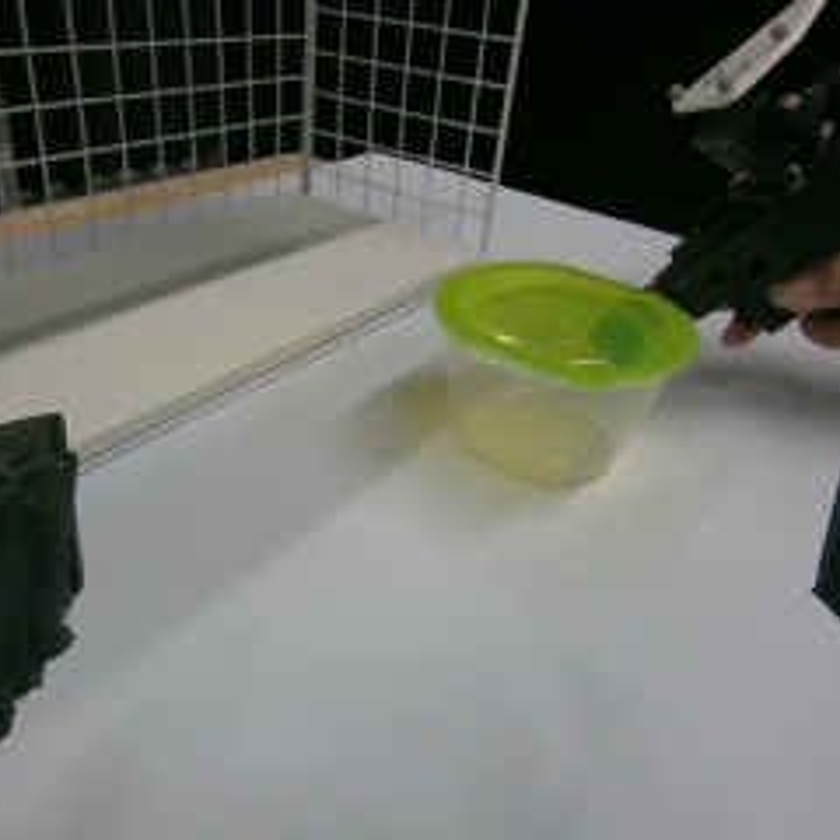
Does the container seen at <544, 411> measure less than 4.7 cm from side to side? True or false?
false
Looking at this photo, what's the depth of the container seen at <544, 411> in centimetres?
29.0
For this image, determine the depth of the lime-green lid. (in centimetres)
33.8
